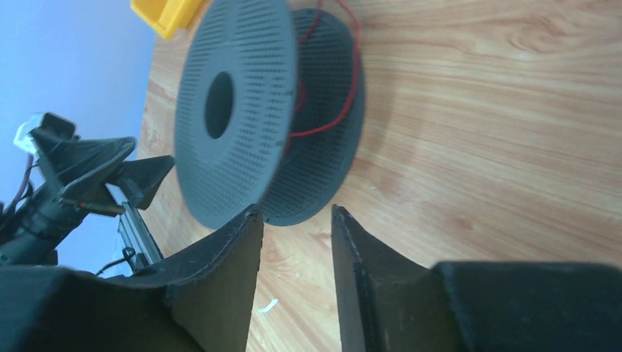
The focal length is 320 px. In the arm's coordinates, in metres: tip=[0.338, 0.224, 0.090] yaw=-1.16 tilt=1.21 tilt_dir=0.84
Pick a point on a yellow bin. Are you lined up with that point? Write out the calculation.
Yellow bin: at (167, 15)
Going straight down, the gripper lands at: (393, 213)
Offset right in the picture ≈ -0.338 m
Offset up in the picture ≈ 0.294 m
Picture right, in the arm's axes = (cos(yaw), sin(yaw)) = (cos(-1.16), sin(-1.16)) = (0.399, -0.917)
Picture up, in the arm's axes = (-sin(yaw), cos(yaw)) = (0.917, 0.399)
Move = offset right × picture right + offset up × picture up = -0.338 × (0.399, -0.917) + 0.294 × (0.917, 0.399) = (0.135, 0.427) m
New position = tip + move = (0.338, 0.224) + (0.135, 0.427) = (0.473, 0.651) m
Distance to move = √(0.135² + 0.427²) = 0.448 m
Lined up (within 0.02 m)? 0.448 ≥ 0.02, so no
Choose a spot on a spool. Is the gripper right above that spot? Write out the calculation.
Spool: at (245, 165)
Going straight down, the gripper lands at: (393, 213)
Offset right in the picture ≈ -0.070 m
Offset up in the picture ≈ 0.033 m
Picture right, in the arm's axes = (cos(yaw), sin(yaw)) = (cos(-1.16), sin(-1.16)) = (0.399, -0.917)
Picture up, in the arm's axes = (-sin(yaw), cos(yaw)) = (0.917, 0.399)
Move = offset right × picture right + offset up × picture up = -0.070 × (0.399, -0.917) + 0.033 × (0.917, 0.399) = (0.002, 0.077) m
New position = tip + move = (0.338, 0.224) + (0.002, 0.077) = (0.340, 0.301) m
Distance to move = √(0.002² + 0.077²) = 0.077 m
Lined up (within 0.02 m)? 0.077 ≥ 0.02, so no
